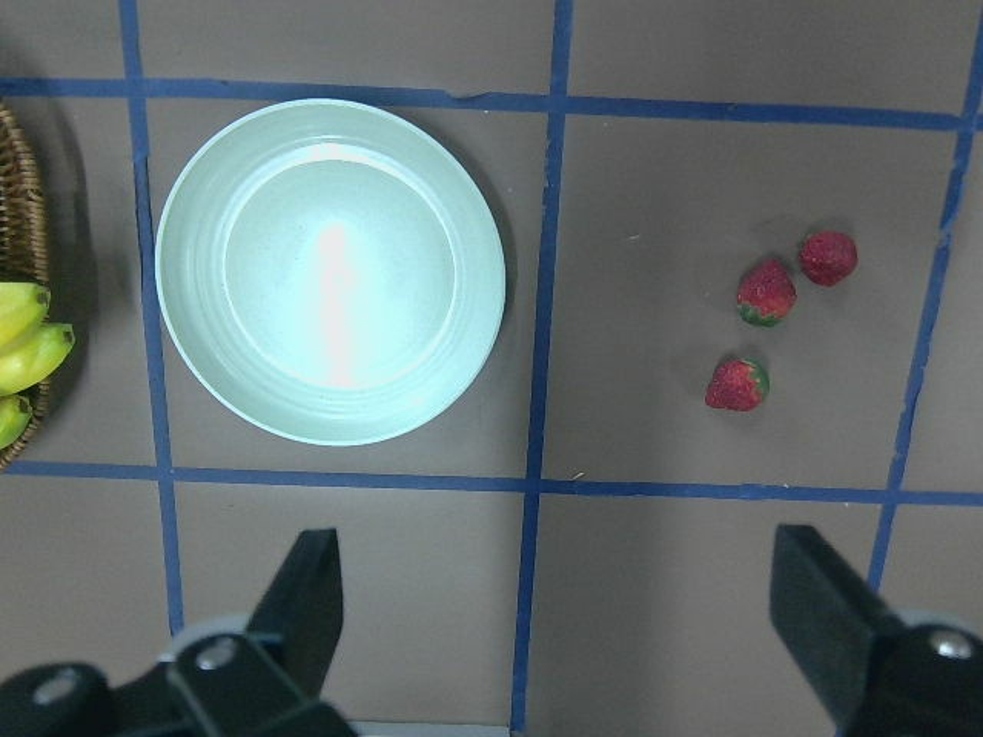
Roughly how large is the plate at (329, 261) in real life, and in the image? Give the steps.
Physical size ≈ 19.6 cm
Opposite edges: (157, 272), (504, 272)
Apparent size = 504 - 157 = 347 px
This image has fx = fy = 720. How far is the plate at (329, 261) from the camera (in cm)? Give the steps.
Distance = focal length · physical size / apparent size = 720 · 19.6 / 347 = 40.7 cm
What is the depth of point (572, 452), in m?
0.46
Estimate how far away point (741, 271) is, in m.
0.43
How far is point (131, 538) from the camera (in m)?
0.47
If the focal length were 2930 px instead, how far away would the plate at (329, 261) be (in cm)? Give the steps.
Distance = focal length · physical size / apparent size = 2930 · 19.6 / 347 = 165.5 cm
